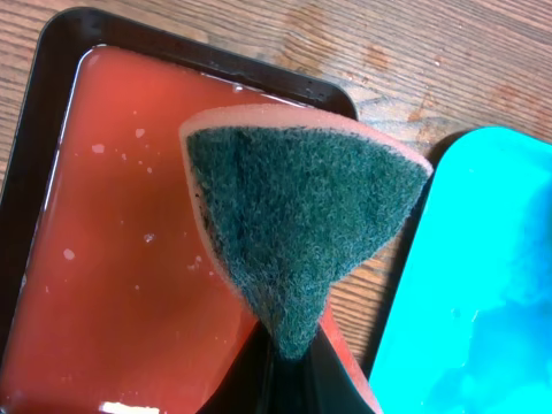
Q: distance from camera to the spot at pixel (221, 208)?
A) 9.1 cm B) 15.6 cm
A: A
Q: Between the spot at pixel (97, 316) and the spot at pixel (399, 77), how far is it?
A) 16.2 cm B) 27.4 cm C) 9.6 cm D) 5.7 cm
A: B
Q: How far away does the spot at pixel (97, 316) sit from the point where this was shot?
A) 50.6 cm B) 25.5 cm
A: B
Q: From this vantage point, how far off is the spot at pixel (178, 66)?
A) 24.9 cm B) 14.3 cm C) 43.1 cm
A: A
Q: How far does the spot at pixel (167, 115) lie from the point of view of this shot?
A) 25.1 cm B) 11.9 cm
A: A
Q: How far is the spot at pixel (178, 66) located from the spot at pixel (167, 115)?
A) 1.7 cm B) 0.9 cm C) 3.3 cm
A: C
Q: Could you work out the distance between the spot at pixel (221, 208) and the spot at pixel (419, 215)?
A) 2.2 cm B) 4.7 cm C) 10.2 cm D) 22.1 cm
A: D
